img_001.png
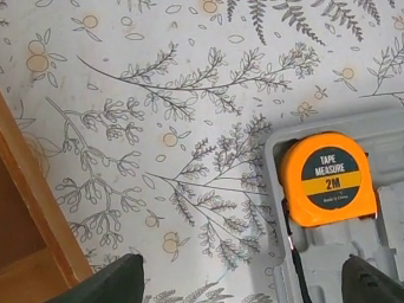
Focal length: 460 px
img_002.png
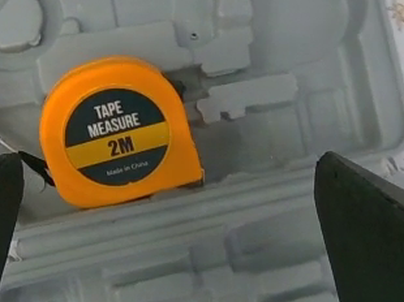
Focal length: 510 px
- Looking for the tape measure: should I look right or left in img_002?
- left
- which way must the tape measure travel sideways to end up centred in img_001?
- left
